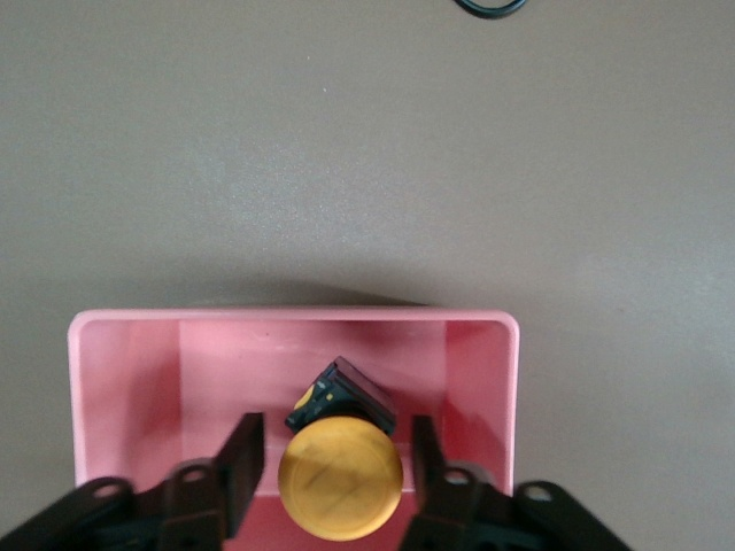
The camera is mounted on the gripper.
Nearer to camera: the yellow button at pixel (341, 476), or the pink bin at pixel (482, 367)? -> yellow button
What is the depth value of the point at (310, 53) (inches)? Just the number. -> 8
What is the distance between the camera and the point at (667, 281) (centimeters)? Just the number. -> 22
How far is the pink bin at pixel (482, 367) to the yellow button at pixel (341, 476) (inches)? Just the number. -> 3
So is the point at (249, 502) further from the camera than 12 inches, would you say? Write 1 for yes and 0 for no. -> 0
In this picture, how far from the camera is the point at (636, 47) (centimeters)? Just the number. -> 21
